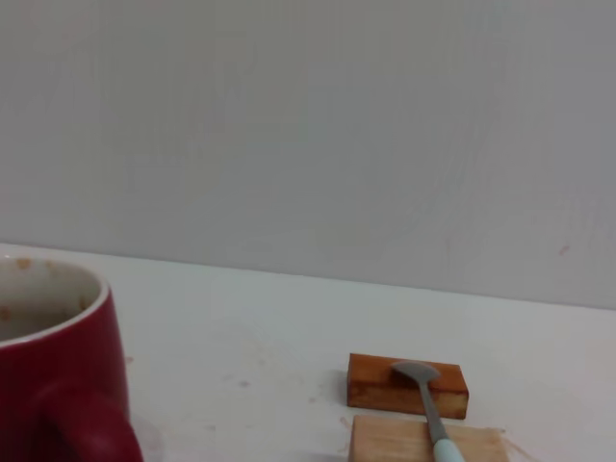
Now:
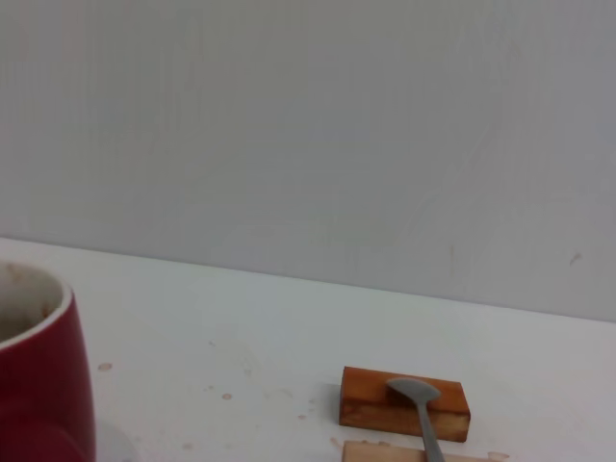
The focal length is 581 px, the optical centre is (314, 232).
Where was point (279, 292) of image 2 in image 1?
[284, 288]
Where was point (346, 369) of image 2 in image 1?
[351, 355]
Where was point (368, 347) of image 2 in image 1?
[371, 337]
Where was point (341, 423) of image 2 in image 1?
[349, 404]
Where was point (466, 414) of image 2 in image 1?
[464, 393]
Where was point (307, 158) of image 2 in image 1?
[308, 160]
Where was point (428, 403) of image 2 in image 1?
[429, 382]
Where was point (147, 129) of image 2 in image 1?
[155, 136]
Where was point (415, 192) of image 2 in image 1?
[411, 189]
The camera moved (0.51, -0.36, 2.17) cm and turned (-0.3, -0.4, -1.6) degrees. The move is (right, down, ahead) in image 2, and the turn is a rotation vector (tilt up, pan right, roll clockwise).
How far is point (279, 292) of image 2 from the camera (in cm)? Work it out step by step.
Same point in image 1: (284, 288)
Lens distortion: small
Without the rotation = (284, 288) rotated by (0.3, 0.4, 1.6) degrees = (287, 284)
Disparity in x = 287 - 279 = 8 px, too small to triangulate
Depth ≈ 42.1 cm
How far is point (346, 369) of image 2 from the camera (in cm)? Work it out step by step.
Same point in image 1: (351, 355)
Lens distortion: small
Without the rotation = (351, 355) rotated by (0.3, 0.4, 1.6) degrees = (352, 353)
Disparity in y = 353 - 369 = -16 px
Pixels from centre = 353 - 232 = 121 px
Depth = (focal length * move down - pixels from centre * move ahead) / disparity = (581 * (-0.36) - 121 * 2.17) / (-16) = (-209.16 - 262.57) / (-16) = -471.73 / (-16) = 29.5 cm
